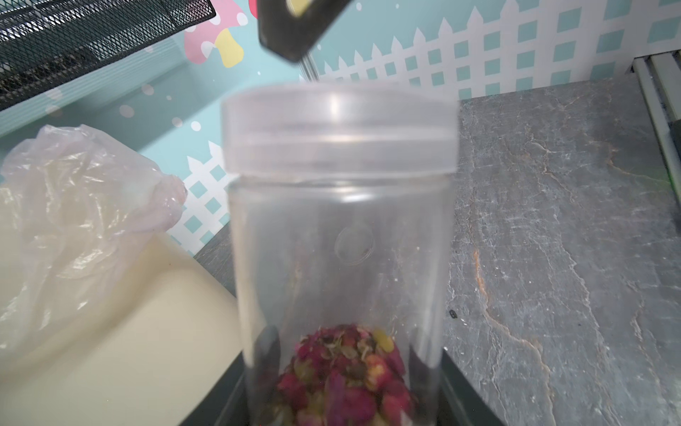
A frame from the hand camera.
true distance pixel (154, 369) to pixel (238, 371)	0.18 m
measured distance pixel (142, 316) to pixel (220, 366)	0.09 m
nearer of pixel (154, 369) and pixel (243, 363)	pixel (243, 363)
